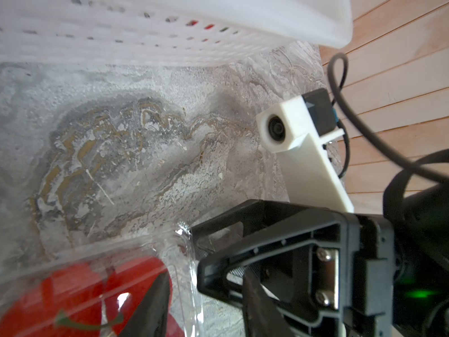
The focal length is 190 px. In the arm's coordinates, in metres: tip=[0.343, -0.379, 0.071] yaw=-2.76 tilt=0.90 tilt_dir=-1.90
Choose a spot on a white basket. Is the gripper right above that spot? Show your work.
White basket: pixel (208, 35)
Where the gripper would land: (203, 278)
Offset right in the image ≈ -0.008 m (measured parallel to the ground, though from here the point appears right of the landing spot)
Offset up in the image ≈ 0.116 m
Image right, in the arm's axes = (cos(yaw), sin(yaw)) = (cos(-2.76), sin(-2.76)) = (-0.928, -0.372)
Image up, in the arm's axes = (-sin(yaw), cos(yaw)) = (0.372, -0.928)
Move = offset right × image right + offset up × image up = -0.008 × (-0.928, -0.372) + 0.116 × (0.372, -0.928) = (0.051, -0.105) m
New position = tip + move = (0.343, -0.379) + (0.051, -0.105) = (0.394, -0.484) m
Length of the move = √(0.051² + (-0.105)²) = 0.117 m
Lined up (within 0.02 m)? 0.117 ≥ 0.02, so no
